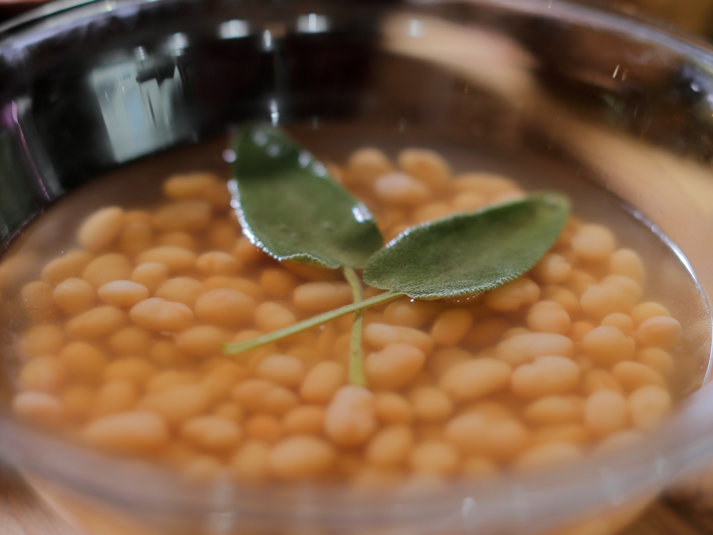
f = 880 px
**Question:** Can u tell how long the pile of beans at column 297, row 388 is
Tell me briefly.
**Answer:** 138 mm, roughly.

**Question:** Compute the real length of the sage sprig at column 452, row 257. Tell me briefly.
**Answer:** About 86 mm.

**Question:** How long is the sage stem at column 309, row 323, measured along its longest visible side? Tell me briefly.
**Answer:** That's around 40 mm.

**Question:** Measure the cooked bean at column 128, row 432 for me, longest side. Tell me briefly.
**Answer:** Approximately 16 mm.

